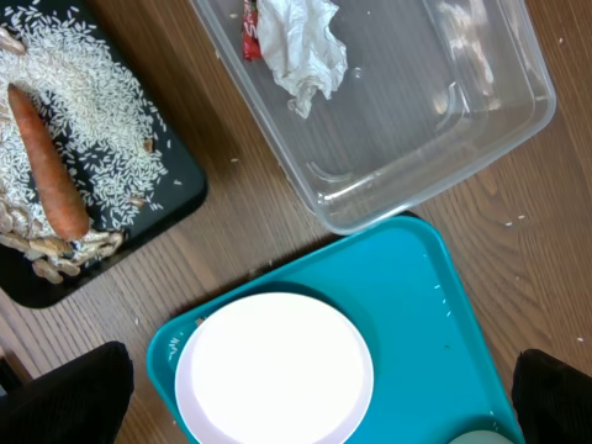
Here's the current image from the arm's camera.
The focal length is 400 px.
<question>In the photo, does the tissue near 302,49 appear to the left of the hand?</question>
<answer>yes</answer>
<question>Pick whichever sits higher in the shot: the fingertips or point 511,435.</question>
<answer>the fingertips</answer>
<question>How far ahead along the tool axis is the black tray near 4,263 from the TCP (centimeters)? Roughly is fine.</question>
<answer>20 cm</answer>
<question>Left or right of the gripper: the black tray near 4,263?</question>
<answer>left</answer>
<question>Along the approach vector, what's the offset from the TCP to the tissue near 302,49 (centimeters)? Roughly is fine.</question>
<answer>25 cm</answer>
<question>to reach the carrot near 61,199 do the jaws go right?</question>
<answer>no</answer>
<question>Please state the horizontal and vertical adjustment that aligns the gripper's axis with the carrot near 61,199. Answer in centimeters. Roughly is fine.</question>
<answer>21 cm left, then 5 cm down</answer>
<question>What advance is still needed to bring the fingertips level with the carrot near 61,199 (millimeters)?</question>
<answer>223 mm</answer>
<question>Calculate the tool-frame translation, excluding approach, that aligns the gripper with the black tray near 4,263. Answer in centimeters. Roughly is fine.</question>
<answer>26 cm left, then 10 cm down</answer>
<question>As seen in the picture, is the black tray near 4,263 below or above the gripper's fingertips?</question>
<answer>above</answer>
